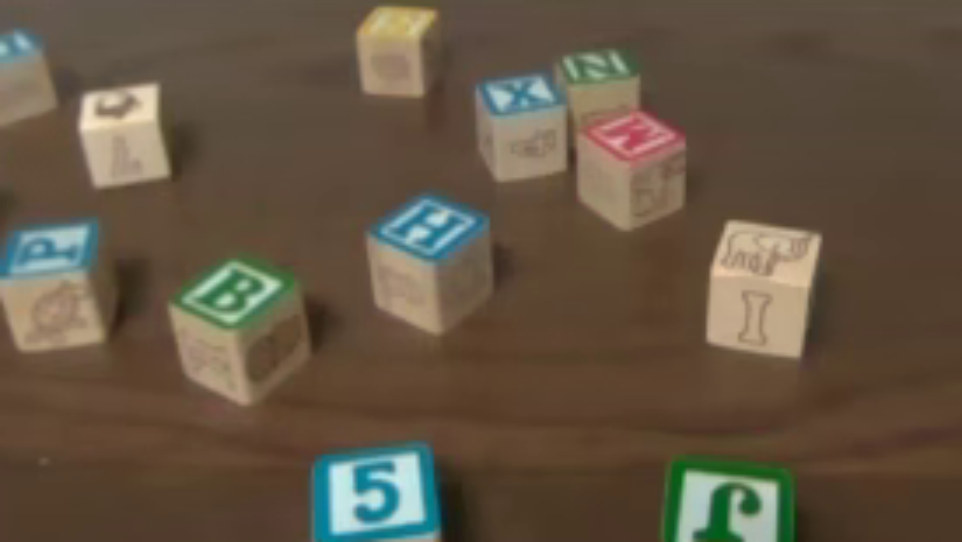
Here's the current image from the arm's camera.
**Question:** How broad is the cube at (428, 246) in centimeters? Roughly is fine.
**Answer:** roughly 4cm

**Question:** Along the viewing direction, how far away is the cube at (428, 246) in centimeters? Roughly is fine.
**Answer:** roughly 36cm

